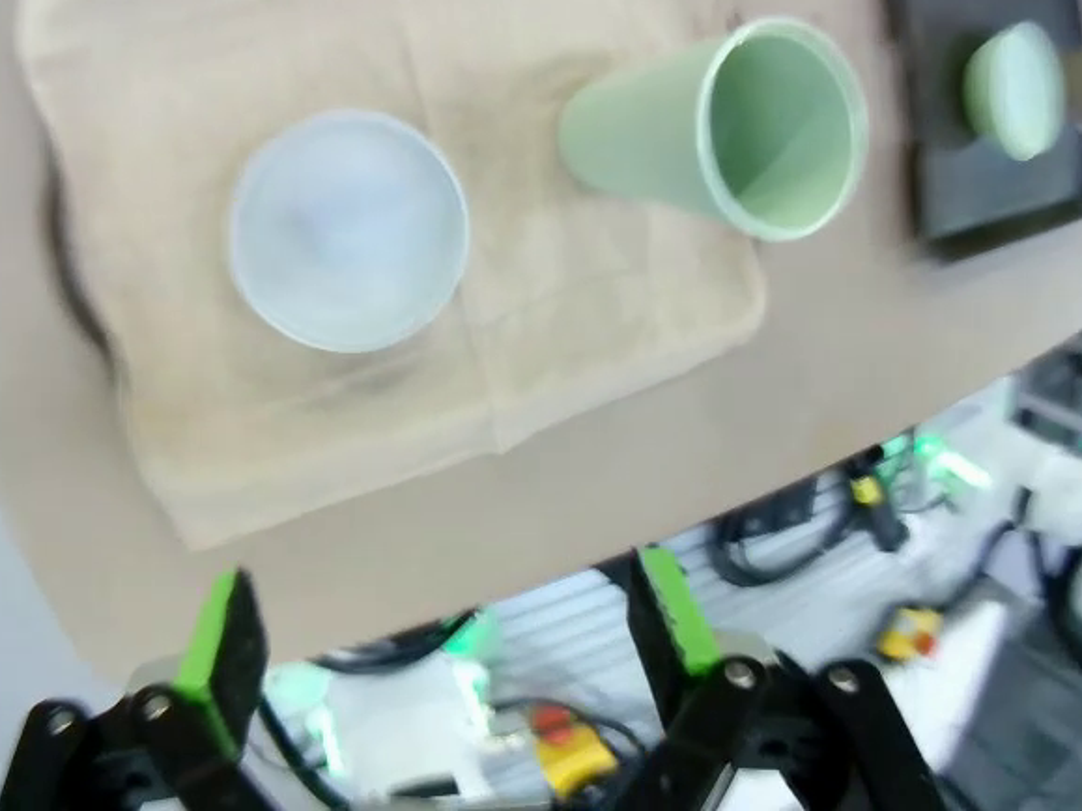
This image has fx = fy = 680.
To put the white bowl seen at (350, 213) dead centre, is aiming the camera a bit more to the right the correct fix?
No
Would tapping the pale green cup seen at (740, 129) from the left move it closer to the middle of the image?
No
